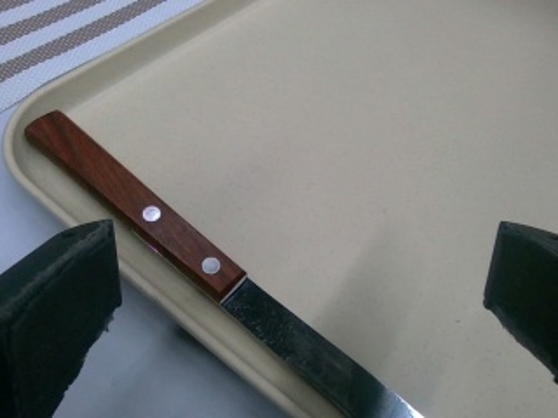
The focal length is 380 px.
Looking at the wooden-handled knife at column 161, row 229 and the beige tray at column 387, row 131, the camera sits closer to the wooden-handled knife.
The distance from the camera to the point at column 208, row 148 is 16.0 centimeters.
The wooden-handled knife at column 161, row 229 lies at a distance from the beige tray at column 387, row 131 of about 11.7 centimeters.
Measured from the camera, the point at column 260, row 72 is 19.1 centimeters away.
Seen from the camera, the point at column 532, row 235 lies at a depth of 7.8 centimeters.
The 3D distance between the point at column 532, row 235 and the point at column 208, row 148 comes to 12.0 centimeters.
